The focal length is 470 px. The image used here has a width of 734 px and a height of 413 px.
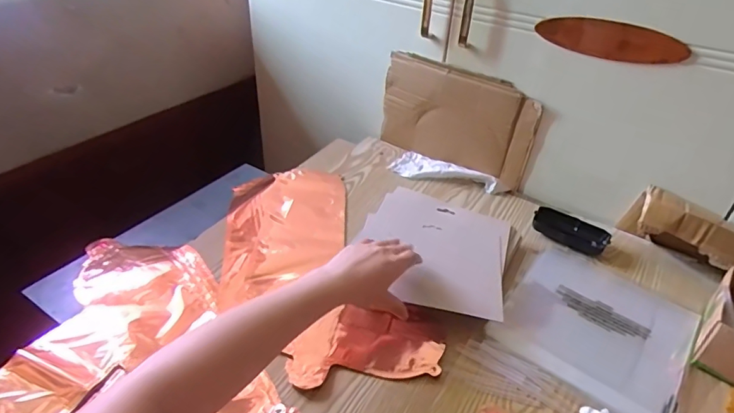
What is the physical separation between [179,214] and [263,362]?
42.1cm

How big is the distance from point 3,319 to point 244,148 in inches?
23.13

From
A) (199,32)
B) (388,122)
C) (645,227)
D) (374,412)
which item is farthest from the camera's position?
(199,32)

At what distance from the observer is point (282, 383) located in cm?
50.3

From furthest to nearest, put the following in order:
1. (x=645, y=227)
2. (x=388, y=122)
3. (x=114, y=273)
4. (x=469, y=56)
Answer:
(x=388, y=122) → (x=469, y=56) → (x=645, y=227) → (x=114, y=273)

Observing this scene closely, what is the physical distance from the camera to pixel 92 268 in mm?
623

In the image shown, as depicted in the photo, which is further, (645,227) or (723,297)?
(645,227)

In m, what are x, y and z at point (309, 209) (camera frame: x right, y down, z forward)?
(-0.092, 0.006, 0.744)

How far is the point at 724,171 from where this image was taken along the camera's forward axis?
0.661m

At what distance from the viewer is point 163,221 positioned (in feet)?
2.399

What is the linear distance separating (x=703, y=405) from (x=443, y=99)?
0.551 meters

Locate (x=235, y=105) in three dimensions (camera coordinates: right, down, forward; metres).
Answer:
(-0.321, -0.248, 1.150)

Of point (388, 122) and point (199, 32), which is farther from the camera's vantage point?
point (199, 32)

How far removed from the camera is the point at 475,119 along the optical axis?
803 millimetres

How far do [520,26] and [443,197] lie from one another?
292 mm

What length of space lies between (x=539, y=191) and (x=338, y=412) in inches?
20.27

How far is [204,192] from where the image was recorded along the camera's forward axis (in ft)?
2.611

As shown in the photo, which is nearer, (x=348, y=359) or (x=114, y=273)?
(x=348, y=359)

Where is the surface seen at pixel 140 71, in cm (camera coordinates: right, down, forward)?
(-53.8, -32.0, 111.6)

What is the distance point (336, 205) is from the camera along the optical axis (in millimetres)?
757

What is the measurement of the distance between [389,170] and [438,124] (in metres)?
0.120

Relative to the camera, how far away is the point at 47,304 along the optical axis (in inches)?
24.36

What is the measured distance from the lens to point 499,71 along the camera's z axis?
2.472 feet
